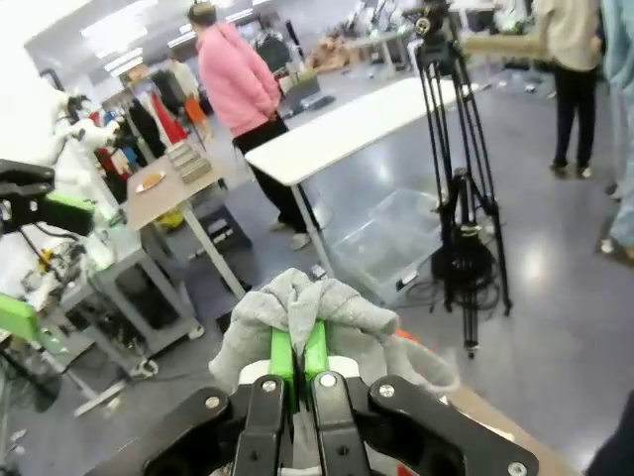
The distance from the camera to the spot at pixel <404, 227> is 2.13 m.
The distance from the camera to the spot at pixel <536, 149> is 2.53 m.
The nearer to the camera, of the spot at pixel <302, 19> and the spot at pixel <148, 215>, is the spot at pixel <148, 215>.
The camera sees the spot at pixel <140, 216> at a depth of 1.77 m.
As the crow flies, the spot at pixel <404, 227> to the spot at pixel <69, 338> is 2.65 m.
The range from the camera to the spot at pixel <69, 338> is 2.33 m.
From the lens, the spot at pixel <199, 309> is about 2.38 m away.
